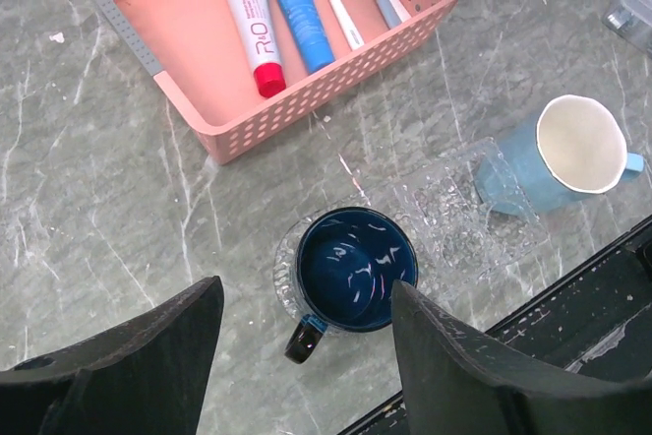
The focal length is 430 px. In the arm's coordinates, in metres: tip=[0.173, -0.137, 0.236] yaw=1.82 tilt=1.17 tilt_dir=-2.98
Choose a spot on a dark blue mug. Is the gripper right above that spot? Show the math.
Dark blue mug: pixel (355, 266)
Spot straight below the gripper: (261, 329)
Error right in the image ≈ 0.077 m
Error up in the image ≈ 0.055 m
Image right, in the arm's axes = (cos(yaw), sin(yaw)) = (cos(1.82), sin(1.82)) = (-0.247, 0.969)
Image up, in the arm's axes = (-sin(yaw), cos(yaw)) = (-0.969, -0.247)
Move = error right × image right + error up × image up = 0.077 × (-0.247, 0.969) + 0.055 × (-0.969, -0.247) = (-0.072, 0.061) m
Goal = tip + move = (0.173, -0.137) + (-0.072, 0.061) = (0.101, -0.076) m
Length of the move = √((-0.072)² + 0.061²) = 0.094 m
Lined up (within 0.02 m)? 0.094 ≥ 0.02, so no
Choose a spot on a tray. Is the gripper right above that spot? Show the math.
Tray: pixel (458, 212)
Spot straight below the gripper: (261, 329)
Error right in the image ≈ 0.187 m
Error up in the image ≈ 0.118 m
Image right, in the arm's axes = (cos(yaw), sin(yaw)) = (cos(1.82), sin(1.82)) = (-0.247, 0.969)
Image up, in the arm's axes = (-sin(yaw), cos(yaw)) = (-0.969, -0.247)
Move = error right × image right + error up × image up = 0.187 × (-0.247, 0.969) + 0.118 × (-0.969, -0.247) = (-0.161, 0.152) m
Goal = tip + move = (0.173, -0.137) + (-0.161, 0.152) = (0.012, 0.015) m
Length of the move = √((-0.161)² + 0.152²) = 0.221 m
Lined up (within 0.02 m)? 0.221 ≥ 0.02, so no
